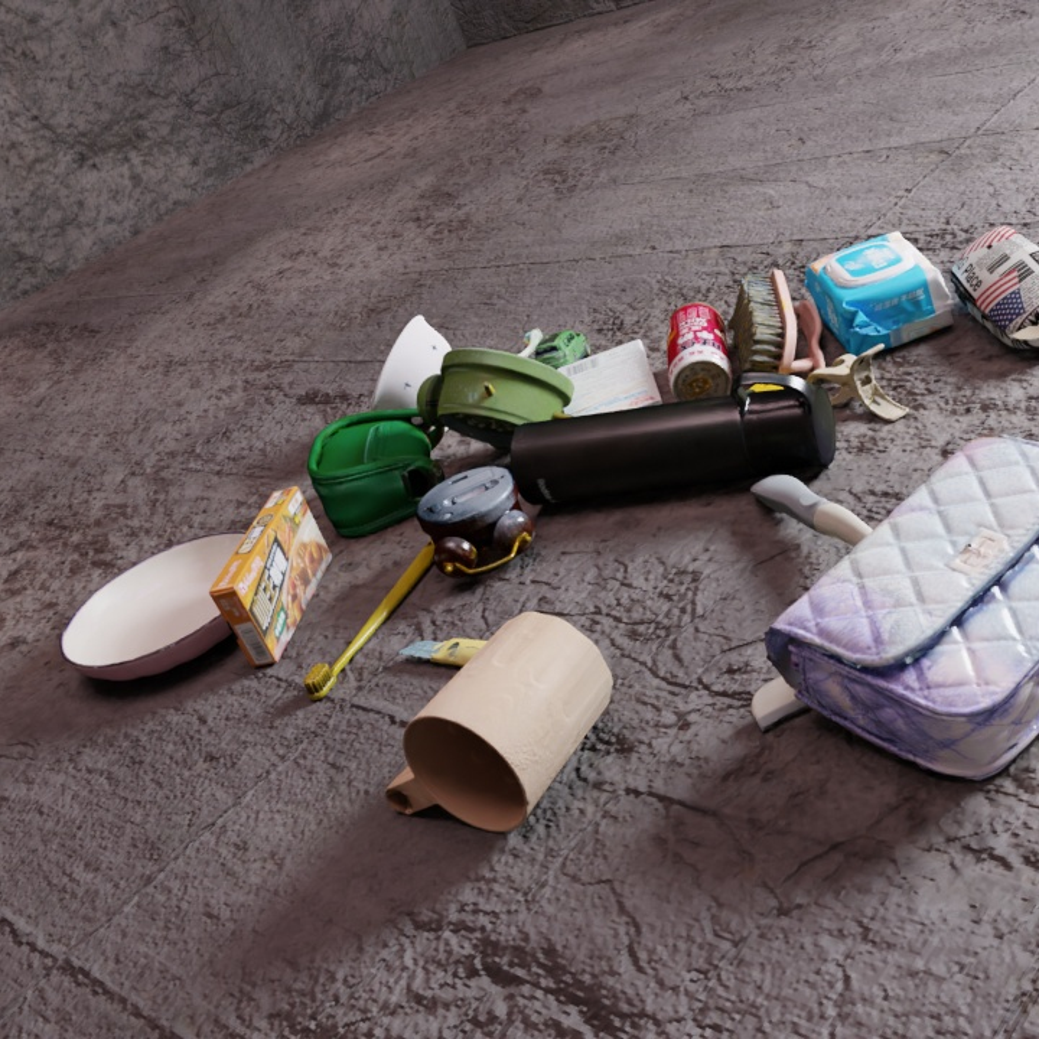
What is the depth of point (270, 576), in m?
1.051
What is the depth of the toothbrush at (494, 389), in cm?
133.8
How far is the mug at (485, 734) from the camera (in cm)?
78.2
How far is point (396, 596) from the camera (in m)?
1.000
